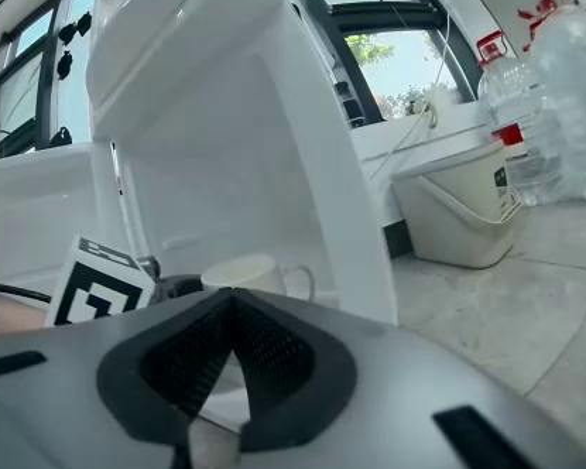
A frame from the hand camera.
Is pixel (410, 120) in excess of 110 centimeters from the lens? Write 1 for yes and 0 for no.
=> 0
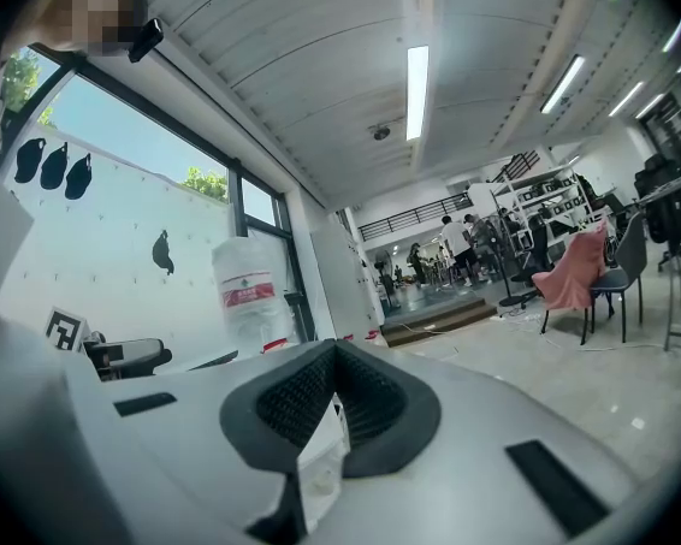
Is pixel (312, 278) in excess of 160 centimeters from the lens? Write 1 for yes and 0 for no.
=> 1
